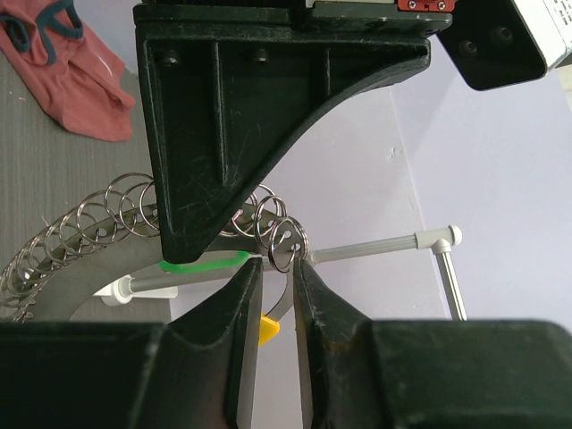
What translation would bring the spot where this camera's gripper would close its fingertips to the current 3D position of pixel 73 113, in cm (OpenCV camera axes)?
(-35.0, -19.7, 44.1)

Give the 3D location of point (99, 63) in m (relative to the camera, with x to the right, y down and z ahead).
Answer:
(-0.343, -0.294, 0.658)

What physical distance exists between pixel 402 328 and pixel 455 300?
1.657 ft

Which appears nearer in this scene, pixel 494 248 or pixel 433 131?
pixel 494 248

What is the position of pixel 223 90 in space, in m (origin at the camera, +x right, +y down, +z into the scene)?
(-0.019, -0.044, 0.119)

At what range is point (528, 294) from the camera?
67.3 cm

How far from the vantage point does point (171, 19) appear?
0.344ft

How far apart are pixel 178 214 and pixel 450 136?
0.766 meters

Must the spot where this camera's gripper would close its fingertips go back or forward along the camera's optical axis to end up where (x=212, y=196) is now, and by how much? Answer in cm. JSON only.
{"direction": "back", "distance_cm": 1.8}

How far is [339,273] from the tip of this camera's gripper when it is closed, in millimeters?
621

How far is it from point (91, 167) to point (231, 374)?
0.662m

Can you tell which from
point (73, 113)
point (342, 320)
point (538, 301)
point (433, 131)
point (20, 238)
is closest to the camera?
point (342, 320)

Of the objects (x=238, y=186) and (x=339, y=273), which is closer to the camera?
(x=238, y=186)

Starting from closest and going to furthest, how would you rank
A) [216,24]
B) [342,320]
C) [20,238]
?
[342,320]
[216,24]
[20,238]

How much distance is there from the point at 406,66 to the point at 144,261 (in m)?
0.125

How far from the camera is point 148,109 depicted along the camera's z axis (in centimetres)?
11.5

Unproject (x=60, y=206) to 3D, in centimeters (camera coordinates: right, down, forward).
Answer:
(-34.0, -1.9, 53.6)

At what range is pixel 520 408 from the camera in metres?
0.029

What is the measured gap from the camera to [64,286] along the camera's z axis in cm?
14.5

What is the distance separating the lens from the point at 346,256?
0.527 metres

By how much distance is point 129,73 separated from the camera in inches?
32.68

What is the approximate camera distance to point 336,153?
0.800 m

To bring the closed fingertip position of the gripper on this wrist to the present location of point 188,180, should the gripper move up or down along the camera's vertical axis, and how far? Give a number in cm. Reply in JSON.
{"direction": "up", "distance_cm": 3.2}

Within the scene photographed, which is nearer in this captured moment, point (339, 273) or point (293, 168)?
point (339, 273)

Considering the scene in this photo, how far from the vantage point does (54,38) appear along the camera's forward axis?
56.7cm

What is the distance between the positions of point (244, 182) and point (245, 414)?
0.077 meters

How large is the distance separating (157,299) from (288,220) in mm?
670
